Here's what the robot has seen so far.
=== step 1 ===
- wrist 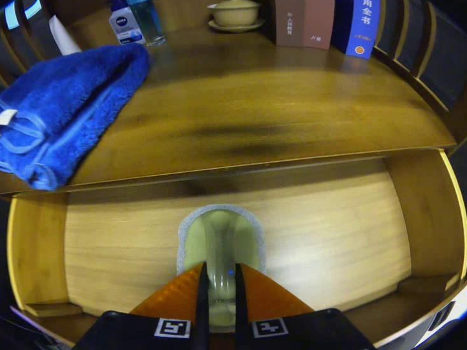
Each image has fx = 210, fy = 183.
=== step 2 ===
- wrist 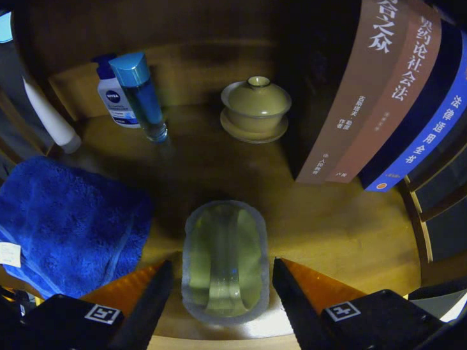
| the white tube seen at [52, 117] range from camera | 19 cm |
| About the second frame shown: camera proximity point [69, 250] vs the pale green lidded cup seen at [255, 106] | Point [69, 250] |
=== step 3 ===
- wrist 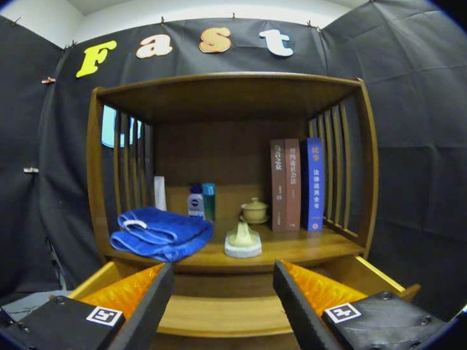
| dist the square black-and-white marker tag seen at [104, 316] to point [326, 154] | 60 cm |
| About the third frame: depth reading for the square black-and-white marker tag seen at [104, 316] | 5 cm |
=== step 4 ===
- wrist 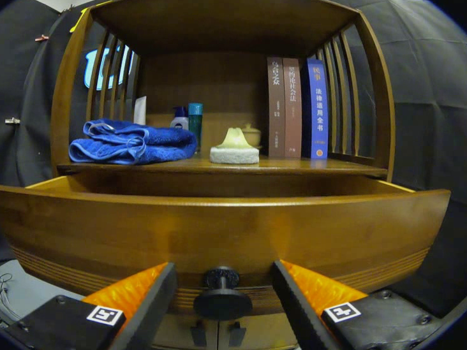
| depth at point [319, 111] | 41 cm |
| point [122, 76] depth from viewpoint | 45 cm |
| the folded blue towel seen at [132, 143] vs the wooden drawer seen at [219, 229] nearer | The wooden drawer |
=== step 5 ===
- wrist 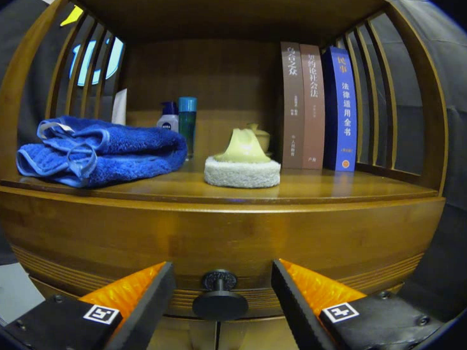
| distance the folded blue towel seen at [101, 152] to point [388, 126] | 38 cm |
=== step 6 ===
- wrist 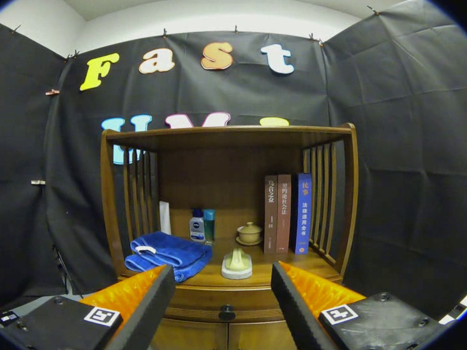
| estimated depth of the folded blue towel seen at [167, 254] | 45 cm |
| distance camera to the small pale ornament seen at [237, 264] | 44 cm |
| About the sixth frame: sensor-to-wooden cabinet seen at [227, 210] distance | 74 cm |
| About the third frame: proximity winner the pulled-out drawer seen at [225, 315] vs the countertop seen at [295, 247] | The pulled-out drawer |
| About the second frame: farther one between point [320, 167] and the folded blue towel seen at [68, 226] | Point [320, 167] |
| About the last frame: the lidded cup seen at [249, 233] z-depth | 64 cm |
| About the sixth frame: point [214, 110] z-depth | 109 cm |
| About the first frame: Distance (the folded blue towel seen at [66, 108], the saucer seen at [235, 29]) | 25 cm |
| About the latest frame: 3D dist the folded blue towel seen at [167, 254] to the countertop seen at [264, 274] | 24 cm |
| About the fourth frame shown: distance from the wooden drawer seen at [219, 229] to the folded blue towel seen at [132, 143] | 21 cm |
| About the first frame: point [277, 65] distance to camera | 19 cm |
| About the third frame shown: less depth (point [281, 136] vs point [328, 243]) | Point [328, 243] |
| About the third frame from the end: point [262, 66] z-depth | 55 cm |
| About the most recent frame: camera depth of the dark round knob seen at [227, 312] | 37 cm |
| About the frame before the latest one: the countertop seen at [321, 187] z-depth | 19 cm |
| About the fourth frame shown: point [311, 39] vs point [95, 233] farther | Point [311, 39] |
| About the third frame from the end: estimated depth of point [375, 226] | 15 cm |
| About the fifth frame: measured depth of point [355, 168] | 35 cm |
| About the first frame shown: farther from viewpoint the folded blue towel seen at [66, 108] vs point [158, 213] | Point [158, 213] |
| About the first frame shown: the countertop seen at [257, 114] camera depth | 15 cm |
